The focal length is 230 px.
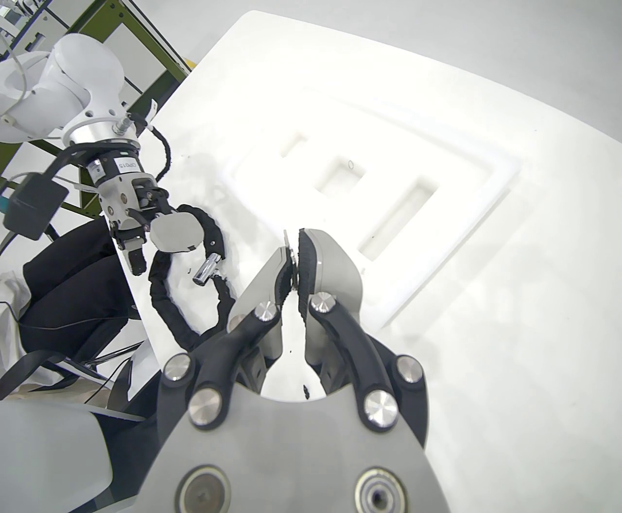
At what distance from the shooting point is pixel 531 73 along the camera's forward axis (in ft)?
2.60

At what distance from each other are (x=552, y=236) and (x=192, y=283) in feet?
1.49

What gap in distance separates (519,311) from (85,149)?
1.502 feet

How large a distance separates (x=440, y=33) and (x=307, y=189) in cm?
133.8

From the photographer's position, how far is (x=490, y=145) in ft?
0.80

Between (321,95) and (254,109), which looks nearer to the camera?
(321,95)

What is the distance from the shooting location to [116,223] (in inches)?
10.92

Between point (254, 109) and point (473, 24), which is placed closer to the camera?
point (254, 109)

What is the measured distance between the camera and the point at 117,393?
701 millimetres

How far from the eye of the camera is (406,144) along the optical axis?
246mm

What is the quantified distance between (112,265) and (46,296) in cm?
22.9

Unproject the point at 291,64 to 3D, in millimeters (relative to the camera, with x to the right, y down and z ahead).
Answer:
(-21, -334, 407)

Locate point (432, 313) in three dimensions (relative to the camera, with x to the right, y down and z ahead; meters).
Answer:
(0.131, 0.066, 0.230)

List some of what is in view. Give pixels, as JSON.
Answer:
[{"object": "small key", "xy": [286, 239]}]

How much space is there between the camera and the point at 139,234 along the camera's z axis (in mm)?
293

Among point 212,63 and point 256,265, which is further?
point 212,63

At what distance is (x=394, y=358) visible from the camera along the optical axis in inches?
2.94

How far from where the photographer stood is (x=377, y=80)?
12.78 inches
